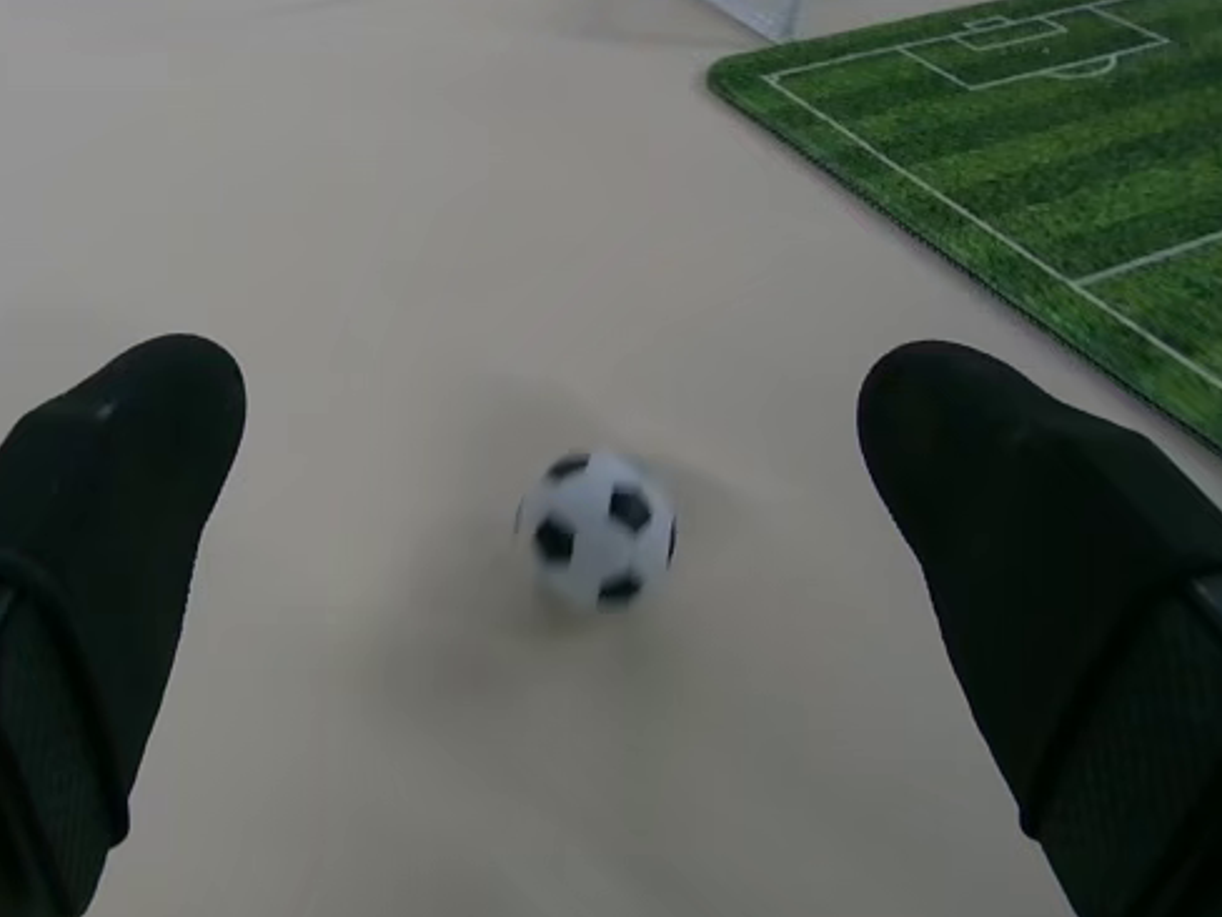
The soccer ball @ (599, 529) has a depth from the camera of 13.7 cm.
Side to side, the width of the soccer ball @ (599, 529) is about 2.3 cm.
